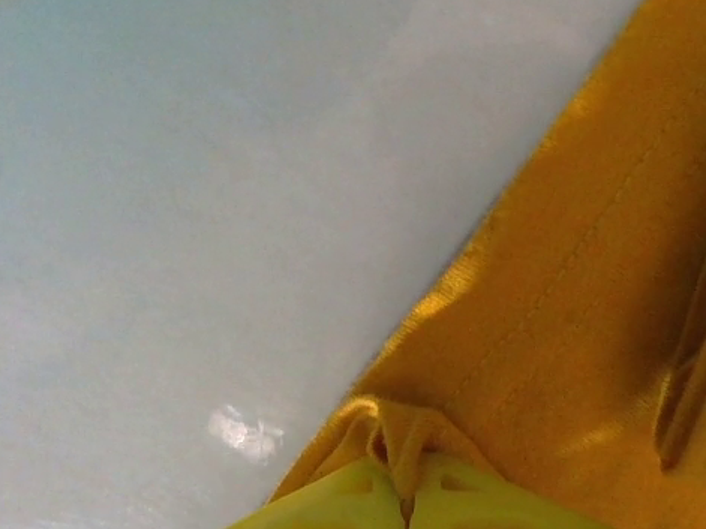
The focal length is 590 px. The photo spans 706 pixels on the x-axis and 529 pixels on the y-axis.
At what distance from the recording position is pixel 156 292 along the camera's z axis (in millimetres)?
99

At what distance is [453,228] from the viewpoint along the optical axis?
88mm

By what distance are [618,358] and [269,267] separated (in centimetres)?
5.6

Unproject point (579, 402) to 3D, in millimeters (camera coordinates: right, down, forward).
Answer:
(36, 22, 90)

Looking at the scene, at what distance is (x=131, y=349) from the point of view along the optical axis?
0.102m

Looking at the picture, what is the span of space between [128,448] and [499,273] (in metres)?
0.072

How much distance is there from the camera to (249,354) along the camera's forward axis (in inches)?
3.88

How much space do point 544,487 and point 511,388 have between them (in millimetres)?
19

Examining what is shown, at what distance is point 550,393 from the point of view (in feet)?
0.296

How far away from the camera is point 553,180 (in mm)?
83

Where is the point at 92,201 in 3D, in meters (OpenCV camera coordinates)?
(-0.041, -0.010, 0.097)

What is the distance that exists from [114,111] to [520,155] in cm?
6.2

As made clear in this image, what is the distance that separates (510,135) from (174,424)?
0.074 m

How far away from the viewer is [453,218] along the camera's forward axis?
0.087m

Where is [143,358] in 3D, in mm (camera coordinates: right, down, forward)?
(-35, 16, 102)

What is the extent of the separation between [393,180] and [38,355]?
6.9cm

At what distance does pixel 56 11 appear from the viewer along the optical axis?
9.1cm

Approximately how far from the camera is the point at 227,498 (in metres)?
0.106
